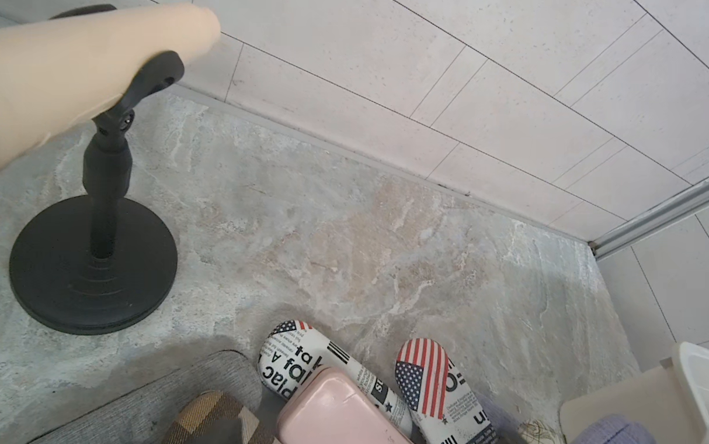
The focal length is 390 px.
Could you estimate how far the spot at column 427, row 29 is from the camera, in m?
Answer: 0.436 m
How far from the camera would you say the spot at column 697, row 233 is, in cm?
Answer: 66.2 cm
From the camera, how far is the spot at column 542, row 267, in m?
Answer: 0.648 m
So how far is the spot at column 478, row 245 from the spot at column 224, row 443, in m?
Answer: 0.547 m
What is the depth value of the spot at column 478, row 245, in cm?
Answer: 58.7 cm
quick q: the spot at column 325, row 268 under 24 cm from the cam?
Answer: no
